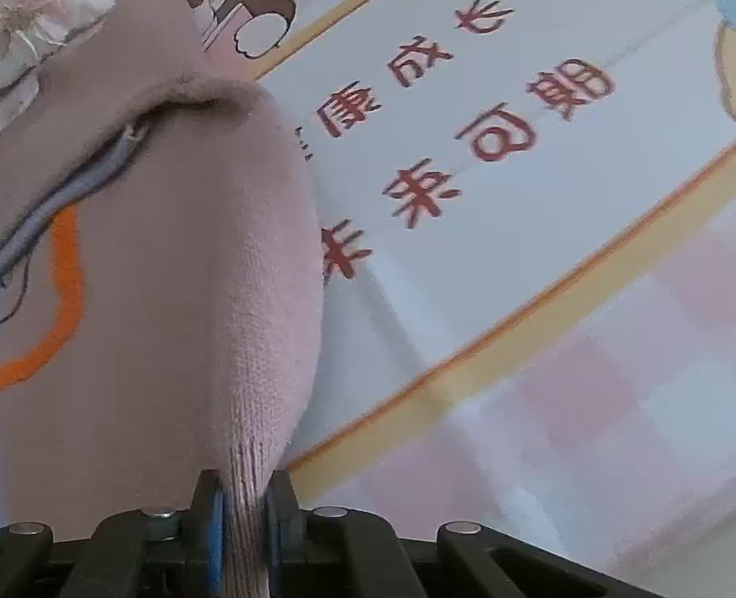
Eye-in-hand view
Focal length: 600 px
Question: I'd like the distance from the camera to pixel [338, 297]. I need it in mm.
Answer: ~202 mm

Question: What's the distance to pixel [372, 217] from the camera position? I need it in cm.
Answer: ~21.4 cm

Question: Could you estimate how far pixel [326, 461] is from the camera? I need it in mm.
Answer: ~176 mm

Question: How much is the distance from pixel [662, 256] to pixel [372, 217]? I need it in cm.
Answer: ~10.0 cm

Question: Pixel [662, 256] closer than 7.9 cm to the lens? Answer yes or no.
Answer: no

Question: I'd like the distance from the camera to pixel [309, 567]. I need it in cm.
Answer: ~8.8 cm

